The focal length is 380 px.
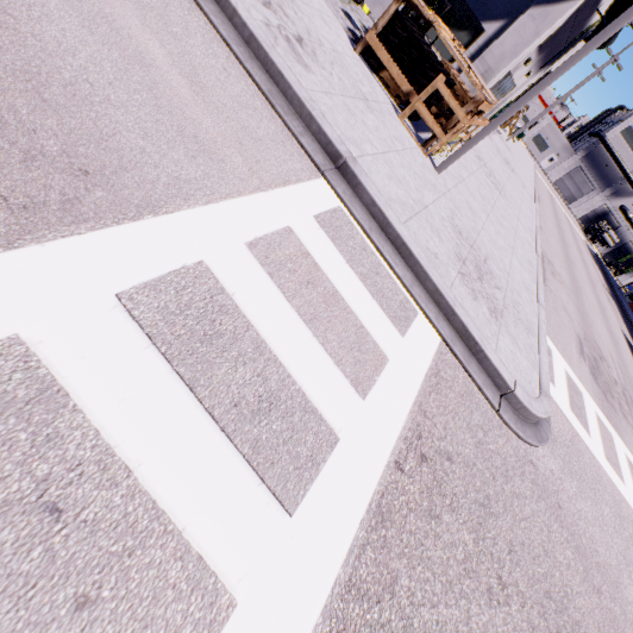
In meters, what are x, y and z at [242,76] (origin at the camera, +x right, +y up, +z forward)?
(-1.00, 3.22, 5.19)

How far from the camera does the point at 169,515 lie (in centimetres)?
204

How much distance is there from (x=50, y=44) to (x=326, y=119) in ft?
11.8

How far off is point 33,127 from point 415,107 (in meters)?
8.39

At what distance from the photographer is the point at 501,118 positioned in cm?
831

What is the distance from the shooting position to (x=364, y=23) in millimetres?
13160

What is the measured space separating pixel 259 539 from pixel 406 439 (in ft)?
6.46

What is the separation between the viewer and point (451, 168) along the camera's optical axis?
1076 centimetres

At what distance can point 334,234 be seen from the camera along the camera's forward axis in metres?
4.85

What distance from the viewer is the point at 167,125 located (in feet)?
11.9

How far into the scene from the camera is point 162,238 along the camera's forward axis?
2.93 m

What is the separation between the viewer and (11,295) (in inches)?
80.1

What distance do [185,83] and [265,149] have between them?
1073 mm

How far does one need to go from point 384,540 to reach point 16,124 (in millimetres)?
4016

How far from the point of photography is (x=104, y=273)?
2.46m

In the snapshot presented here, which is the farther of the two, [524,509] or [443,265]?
[443,265]

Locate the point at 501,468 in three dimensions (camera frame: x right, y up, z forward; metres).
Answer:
(2.40, -1.98, 4.93)

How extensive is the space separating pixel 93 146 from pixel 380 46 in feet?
28.0

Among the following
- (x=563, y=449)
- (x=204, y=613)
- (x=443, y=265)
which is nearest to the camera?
(x=204, y=613)

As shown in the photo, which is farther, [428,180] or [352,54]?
[352,54]

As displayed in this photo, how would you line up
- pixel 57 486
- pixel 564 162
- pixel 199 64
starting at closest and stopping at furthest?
pixel 57 486
pixel 199 64
pixel 564 162

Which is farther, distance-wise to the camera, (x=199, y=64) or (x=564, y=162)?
(x=564, y=162)

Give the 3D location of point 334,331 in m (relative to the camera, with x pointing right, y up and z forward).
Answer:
(0.18, -0.16, 3.88)
